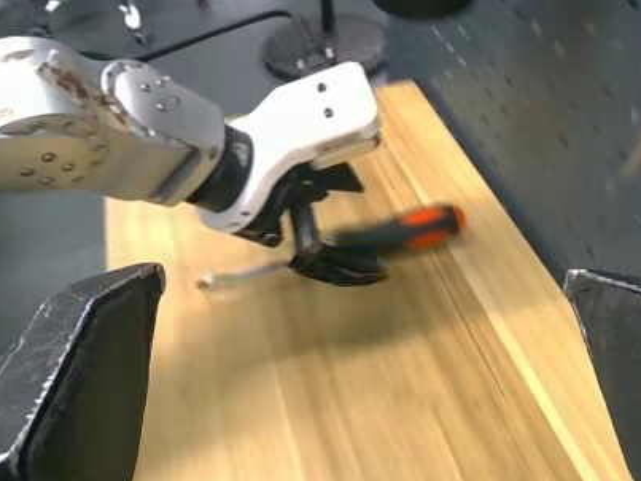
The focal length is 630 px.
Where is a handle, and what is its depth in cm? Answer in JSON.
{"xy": [423, 230], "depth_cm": 40.6}
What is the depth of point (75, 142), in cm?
27.0
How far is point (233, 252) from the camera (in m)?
0.43
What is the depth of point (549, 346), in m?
0.35
